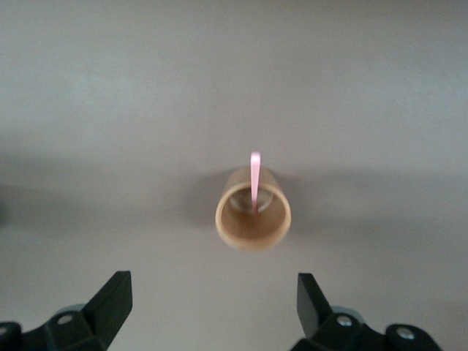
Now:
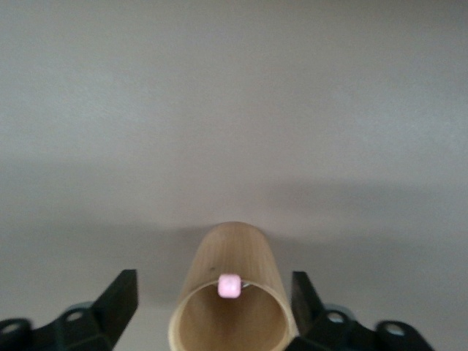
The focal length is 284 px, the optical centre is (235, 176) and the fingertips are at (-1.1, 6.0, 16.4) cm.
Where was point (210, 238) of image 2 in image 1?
[236, 173]
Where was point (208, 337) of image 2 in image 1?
[237, 230]
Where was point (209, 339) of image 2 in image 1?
[238, 231]
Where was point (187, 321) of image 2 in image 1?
[224, 217]
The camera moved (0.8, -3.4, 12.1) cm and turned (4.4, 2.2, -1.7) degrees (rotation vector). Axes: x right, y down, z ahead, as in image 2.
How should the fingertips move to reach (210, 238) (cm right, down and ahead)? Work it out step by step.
In image 1: (236, 173)
Lens distortion: small
Corrected for the turn = (236, 173) rotated by (-4.4, -2.2, 1.7) degrees = (225, 195)
Disparity in y = 195 − 238 = -43 px
Pixels from centre = 195 − 176 = 19 px
Depth = (focal length × move down − pixels from centre × move ahead) ÷ disparity = (284 × (-3.4) − 19 × 12.1) ÷ (-43) = (-965.6 − 229.9) ÷ (-43) = -1195.5 ÷ (-43) = 27.8 cm
Right of the camera = (x − centre x) × depth ÷ focal length = (210 − 235) × 27.8 ÷ 284 = -2.4 cm
Down from the camera = (y − centre y) × depth ÷ focal length = (238 − 176) × 27.8 ÷ 284 = 6.1 cm
From the fingertips = (right, down, depth) − fingertips = (-2.4, 6.1, 27.8) − (-1.1, 6.0, 16.4) = (-1.3, 0.1, 11.4) cm
Between the fingers? no
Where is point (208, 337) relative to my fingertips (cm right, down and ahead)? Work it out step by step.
In image 1: (237, 230)
Lens distortion: small
Corrected for the turn = (237, 230) rotated by (-4.4, -2.2, 1.7) degrees = (224, 253)
Disparity in y = 253 − 337 = -84 px
Pixels from centre = 253 − 176 = 77 px
Depth = (focal length × move down − pixels from centre × move ahead) ÷ disparity = (284 × (-3.4) − 77 × 12.1) ÷ (-84) = (-965.6 − 931.7) ÷ (-84) = -1897.3 ÷ (-84) = 22.6 cm
Right of the camera = (x − centre x) × depth ÷ focal length = (208 − 235) × 22.6 ÷ 284 = -2.1 cm
Down from the camera = (y − centre y) × depth ÷ focal length = (337 − 176) × 22.6 ÷ 284 = 12.8 cm
From the fingertips = (right, down, depth) − fingertips = (-2.1, 12.8, 22.6) − (-1.1, 6.0, 16.4) = (-1.0, 6.8, 6.2) cm
Between the fingers? no
